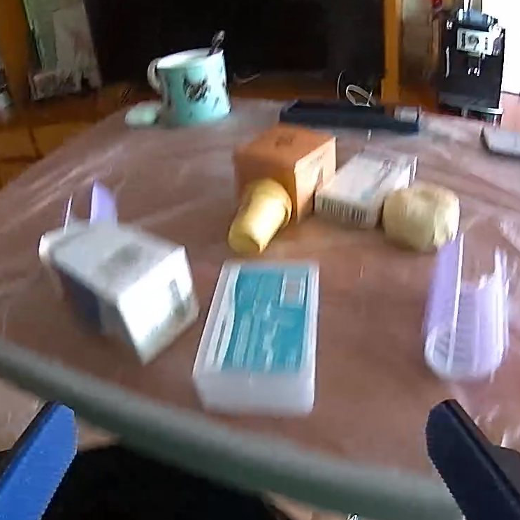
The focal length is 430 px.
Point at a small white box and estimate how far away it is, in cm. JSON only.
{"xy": [254, 363], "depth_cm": 18.8}
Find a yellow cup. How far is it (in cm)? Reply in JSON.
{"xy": [265, 208], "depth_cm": 27.9}
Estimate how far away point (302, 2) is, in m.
1.251
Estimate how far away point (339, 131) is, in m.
0.431
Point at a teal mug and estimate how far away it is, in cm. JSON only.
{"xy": [191, 85], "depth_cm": 46.0}
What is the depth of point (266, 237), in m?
0.277
